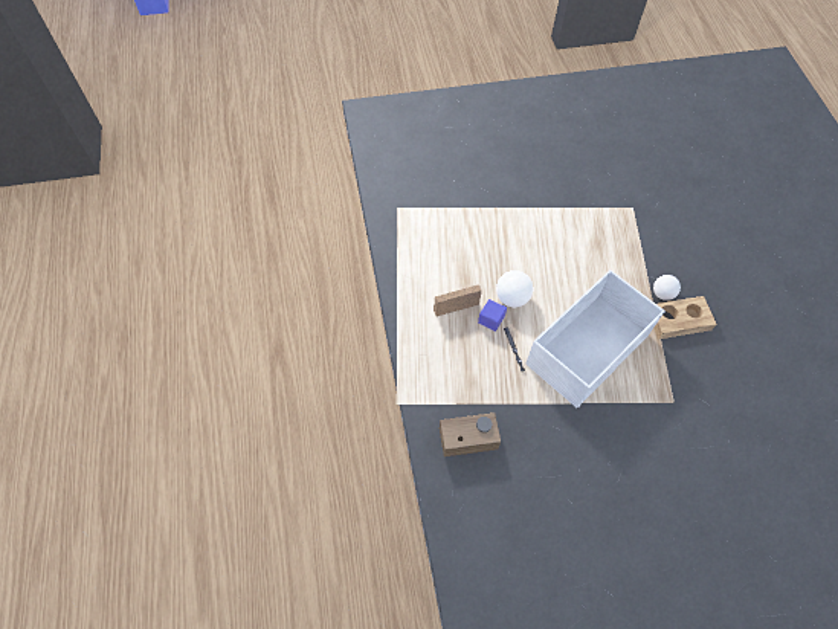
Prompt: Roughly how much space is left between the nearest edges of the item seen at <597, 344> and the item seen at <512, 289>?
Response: about 63 mm

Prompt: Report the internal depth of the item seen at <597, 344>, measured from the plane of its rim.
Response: about 70 mm

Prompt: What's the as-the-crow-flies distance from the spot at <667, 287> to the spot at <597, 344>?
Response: about 142 mm

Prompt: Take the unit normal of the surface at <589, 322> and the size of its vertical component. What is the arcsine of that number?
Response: about 90°

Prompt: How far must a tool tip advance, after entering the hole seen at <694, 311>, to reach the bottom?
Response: about 15 mm

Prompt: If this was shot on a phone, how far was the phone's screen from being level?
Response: about 30°

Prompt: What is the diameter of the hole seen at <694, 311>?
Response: about 26 mm

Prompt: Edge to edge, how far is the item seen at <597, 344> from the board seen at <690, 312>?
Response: about 12 mm

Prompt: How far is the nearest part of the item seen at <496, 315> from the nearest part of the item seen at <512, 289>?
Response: about 9 mm

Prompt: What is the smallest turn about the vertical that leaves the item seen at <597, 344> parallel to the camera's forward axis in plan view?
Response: about 45°

